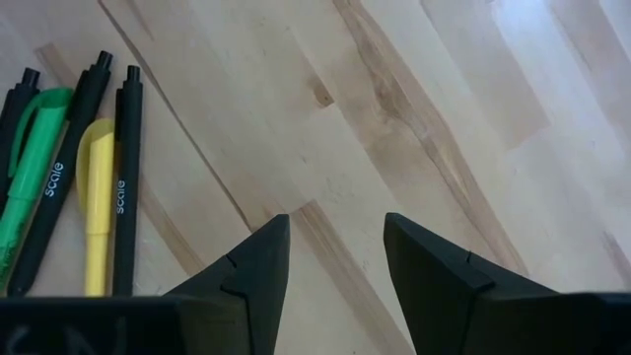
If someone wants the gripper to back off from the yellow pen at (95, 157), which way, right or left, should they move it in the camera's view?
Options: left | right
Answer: right
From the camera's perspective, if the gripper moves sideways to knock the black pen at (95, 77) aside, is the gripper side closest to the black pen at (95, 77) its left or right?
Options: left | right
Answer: left
